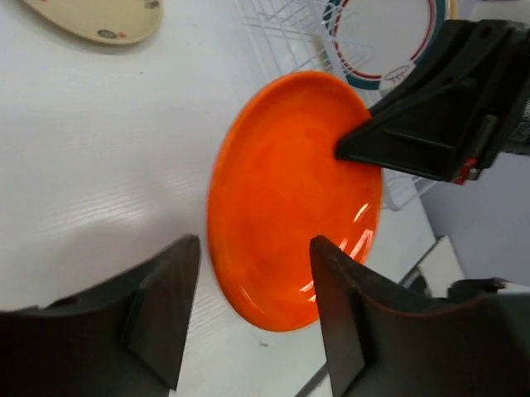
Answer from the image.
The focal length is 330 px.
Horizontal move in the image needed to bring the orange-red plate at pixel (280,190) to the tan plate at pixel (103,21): left.
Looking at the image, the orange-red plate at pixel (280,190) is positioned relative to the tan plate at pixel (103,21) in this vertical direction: down.
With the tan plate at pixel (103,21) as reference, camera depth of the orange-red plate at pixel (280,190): closer.
